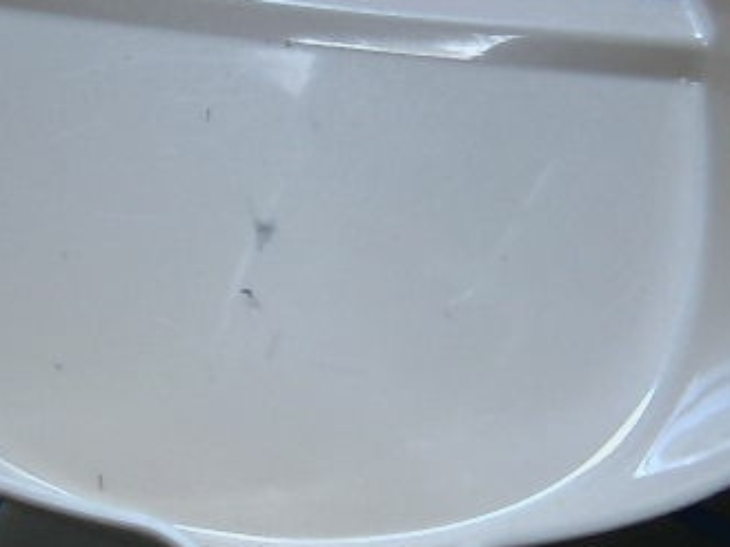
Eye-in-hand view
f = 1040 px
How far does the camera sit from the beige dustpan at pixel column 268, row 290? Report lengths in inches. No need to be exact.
approx. 9in
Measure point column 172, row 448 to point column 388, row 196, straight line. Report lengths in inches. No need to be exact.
approx. 3in
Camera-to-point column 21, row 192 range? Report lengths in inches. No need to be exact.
approx. 9in
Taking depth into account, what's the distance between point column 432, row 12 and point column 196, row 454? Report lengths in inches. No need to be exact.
approx. 5in
